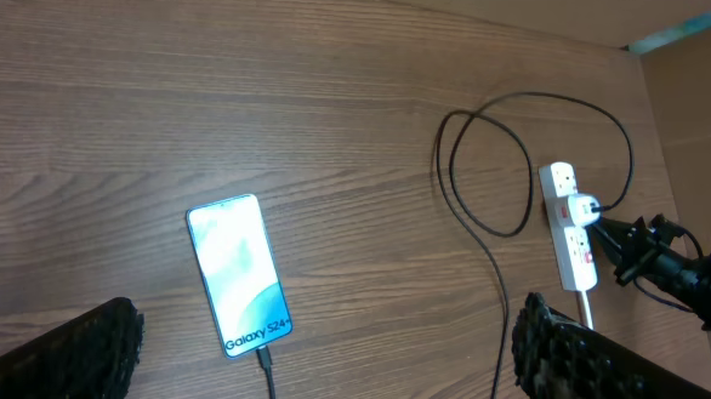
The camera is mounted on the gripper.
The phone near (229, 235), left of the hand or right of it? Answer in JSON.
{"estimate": "left"}
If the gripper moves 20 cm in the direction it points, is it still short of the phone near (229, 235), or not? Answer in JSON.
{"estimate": true}
